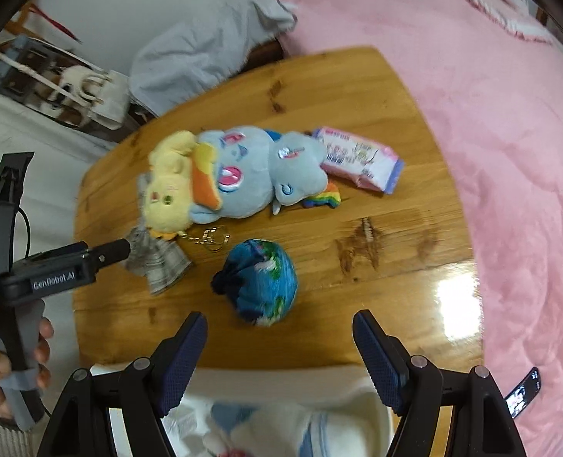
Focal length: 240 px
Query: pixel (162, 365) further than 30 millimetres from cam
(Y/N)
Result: Y
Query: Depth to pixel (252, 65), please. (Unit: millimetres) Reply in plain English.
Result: Seen from the camera, pixel (252, 65) lies at a depth of 563 millimetres.
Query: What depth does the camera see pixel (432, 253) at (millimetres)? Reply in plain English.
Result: Seen from the camera, pixel (432, 253) lies at a depth of 194 millimetres.
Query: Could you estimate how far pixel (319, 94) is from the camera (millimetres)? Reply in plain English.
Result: Relative to the camera, pixel (319, 94) sits at a depth of 259 millimetres.
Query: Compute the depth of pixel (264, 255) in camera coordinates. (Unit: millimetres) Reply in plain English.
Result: The depth of pixel (264, 255) is 204 millimetres.
